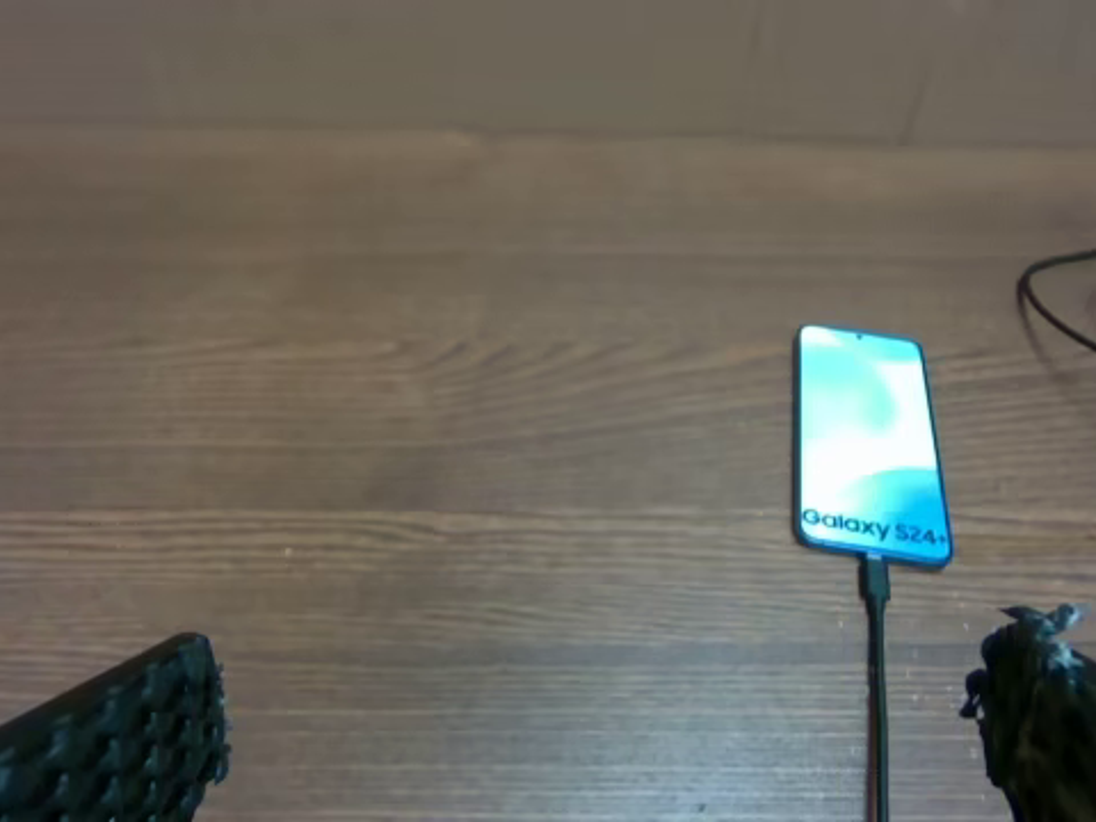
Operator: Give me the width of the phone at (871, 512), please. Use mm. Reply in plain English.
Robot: The phone at (871, 512) is approximately 77 millimeters in width.
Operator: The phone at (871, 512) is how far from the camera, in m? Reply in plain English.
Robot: Measured from the camera, the phone at (871, 512) is 0.371 meters away.
